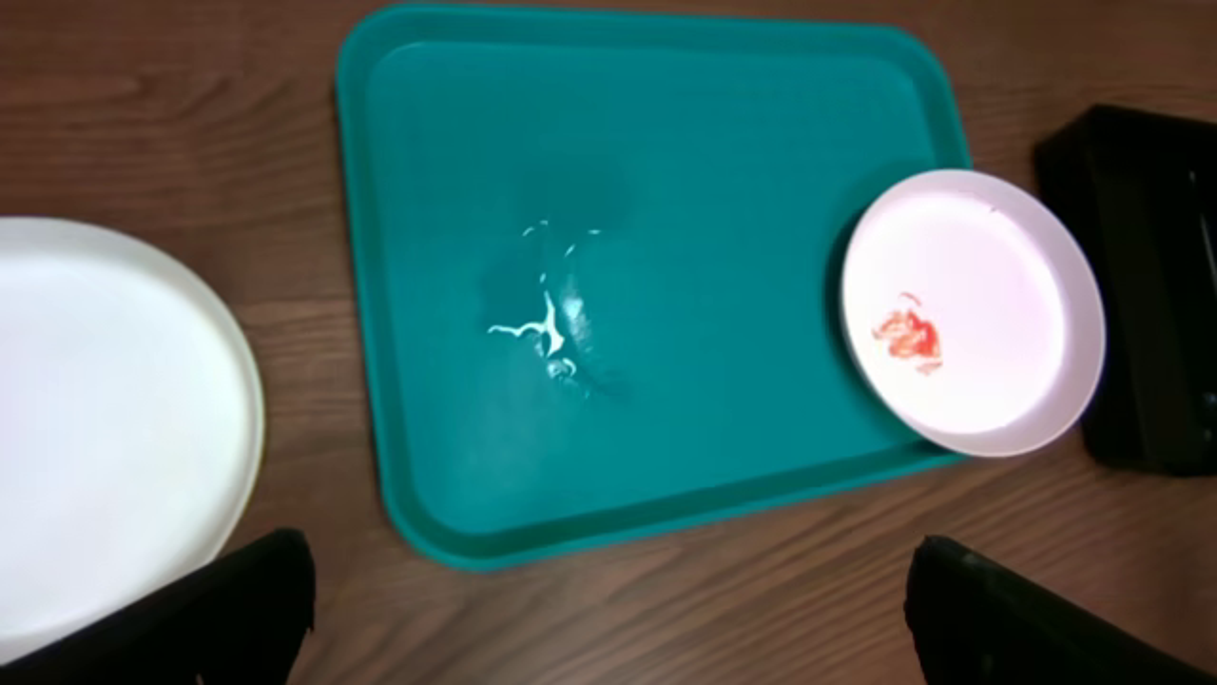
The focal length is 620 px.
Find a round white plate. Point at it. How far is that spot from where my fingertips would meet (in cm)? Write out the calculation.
Where the fingertips would meet: at (604, 563), depth ≈ 9.5 cm
Round white plate: at (970, 292), depth ≈ 41.6 cm
Ahead = object depth - fingertip depth = 41.6 - 9.5 = 32.1 cm
Right of the fingertips ≈ 24.5 cm
Down from the fingertips ≈ -6.9 cm
Straight-line distance = √(ahead² + right² + down²) = √(32.1² + 24.5² + (-6.9)²) = 41.0 cm
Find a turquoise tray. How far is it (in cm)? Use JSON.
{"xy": [618, 168], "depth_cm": 36.9}
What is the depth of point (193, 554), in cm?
26.2
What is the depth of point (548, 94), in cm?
36.5
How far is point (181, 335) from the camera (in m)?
0.280
